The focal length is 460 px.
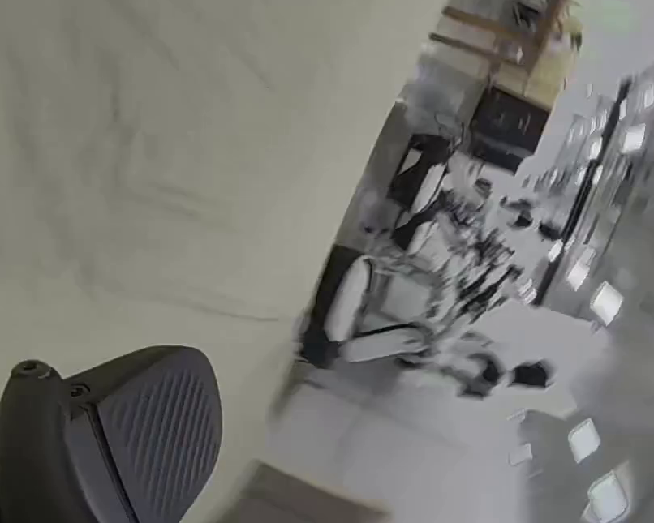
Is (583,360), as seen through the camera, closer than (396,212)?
No

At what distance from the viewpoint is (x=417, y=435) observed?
330.9cm

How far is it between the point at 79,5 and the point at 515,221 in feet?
12.293

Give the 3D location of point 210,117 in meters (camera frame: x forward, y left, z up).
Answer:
(0.419, 0.114, 0.127)

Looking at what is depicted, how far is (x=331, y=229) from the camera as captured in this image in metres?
1.045

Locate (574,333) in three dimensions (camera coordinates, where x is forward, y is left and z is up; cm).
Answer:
(553.5, -316.0, -110.7)

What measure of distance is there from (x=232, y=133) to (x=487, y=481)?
10.603 ft

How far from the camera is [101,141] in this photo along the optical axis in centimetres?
31.2

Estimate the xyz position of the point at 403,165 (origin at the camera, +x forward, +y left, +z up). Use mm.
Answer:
(3797, -638, 802)

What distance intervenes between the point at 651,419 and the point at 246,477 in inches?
250.18

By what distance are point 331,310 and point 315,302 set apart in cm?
9.9

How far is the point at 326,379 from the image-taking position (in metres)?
3.610

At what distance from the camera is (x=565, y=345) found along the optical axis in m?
5.557

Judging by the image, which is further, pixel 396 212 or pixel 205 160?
pixel 396 212

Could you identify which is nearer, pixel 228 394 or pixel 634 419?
pixel 228 394

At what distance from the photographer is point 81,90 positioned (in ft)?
0.880

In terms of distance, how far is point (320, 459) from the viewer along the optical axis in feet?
9.382

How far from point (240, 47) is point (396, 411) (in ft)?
11.302

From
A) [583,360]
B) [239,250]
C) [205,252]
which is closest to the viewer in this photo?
[205,252]

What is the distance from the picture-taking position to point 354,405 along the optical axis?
343.4 cm

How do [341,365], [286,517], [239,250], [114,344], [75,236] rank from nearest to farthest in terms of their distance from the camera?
[75,236]
[114,344]
[239,250]
[286,517]
[341,365]

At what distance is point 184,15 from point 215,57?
0.066m

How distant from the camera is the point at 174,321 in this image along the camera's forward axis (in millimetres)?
547
